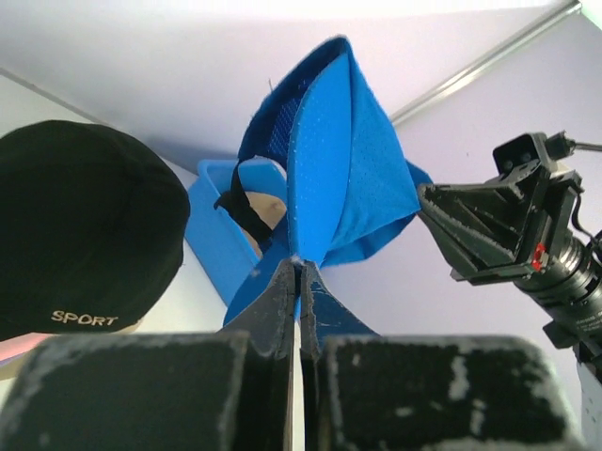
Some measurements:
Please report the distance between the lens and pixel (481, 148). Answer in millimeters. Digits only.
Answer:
871
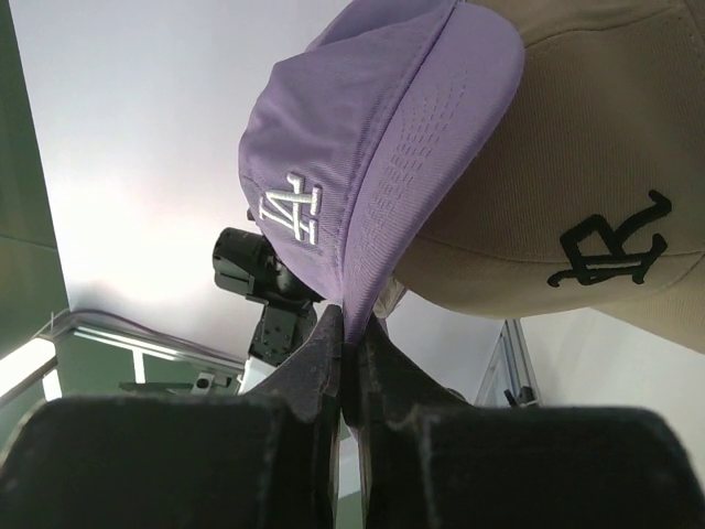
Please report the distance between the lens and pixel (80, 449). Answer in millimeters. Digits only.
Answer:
32
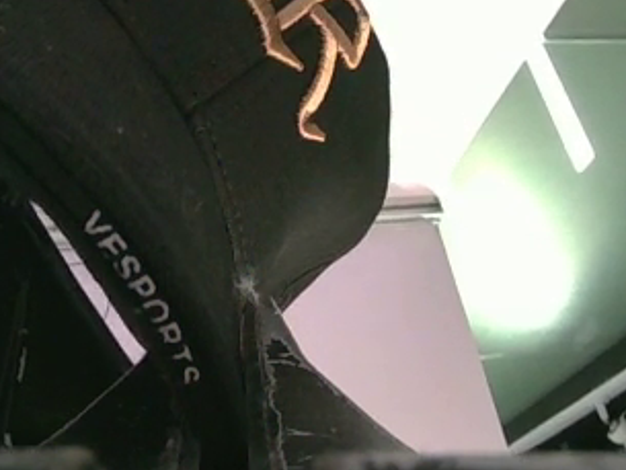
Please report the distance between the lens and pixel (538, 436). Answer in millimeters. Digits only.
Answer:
2704
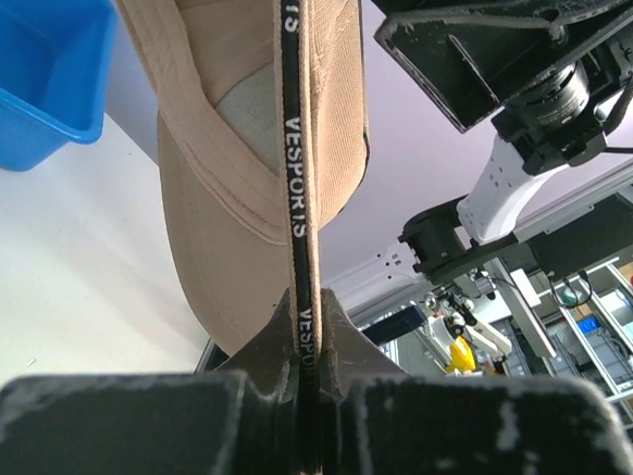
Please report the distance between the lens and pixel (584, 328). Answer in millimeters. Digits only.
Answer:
3962
